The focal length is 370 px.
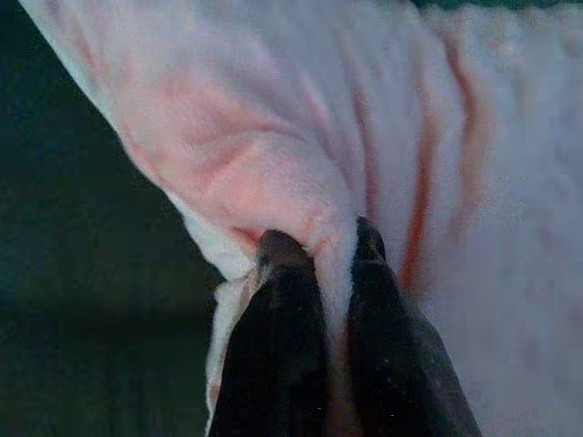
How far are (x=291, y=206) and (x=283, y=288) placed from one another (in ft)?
0.069

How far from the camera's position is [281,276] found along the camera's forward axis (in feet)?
0.224

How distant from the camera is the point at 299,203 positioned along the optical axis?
8.0 centimetres

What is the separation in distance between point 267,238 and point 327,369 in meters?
0.032

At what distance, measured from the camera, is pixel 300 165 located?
8.9 centimetres

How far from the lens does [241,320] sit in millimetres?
65

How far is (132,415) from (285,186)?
0.680 feet

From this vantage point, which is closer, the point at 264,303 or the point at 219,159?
the point at 264,303

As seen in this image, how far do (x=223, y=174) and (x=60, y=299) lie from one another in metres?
0.185

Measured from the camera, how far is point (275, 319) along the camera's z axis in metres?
0.062

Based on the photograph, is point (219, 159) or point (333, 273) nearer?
point (333, 273)

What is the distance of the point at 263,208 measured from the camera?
8.7 cm

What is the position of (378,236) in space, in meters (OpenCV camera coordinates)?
(0.018, 0.004, 0.079)

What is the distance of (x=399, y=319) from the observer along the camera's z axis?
6.2 centimetres

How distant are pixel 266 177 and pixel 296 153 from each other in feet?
0.034

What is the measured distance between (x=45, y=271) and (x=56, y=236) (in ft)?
0.078

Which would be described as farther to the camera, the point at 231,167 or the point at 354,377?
the point at 231,167

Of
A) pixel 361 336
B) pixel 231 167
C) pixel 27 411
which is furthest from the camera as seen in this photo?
pixel 27 411

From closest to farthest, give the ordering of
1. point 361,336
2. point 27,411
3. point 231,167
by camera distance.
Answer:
1. point 361,336
2. point 231,167
3. point 27,411

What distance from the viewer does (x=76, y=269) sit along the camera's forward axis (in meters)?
0.235

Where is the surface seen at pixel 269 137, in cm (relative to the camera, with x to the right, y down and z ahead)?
(-0.7, -2.2, 9.9)

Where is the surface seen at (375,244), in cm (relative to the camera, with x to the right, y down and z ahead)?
(1.7, 0.5, 7.6)

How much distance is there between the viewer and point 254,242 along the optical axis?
9.7 centimetres
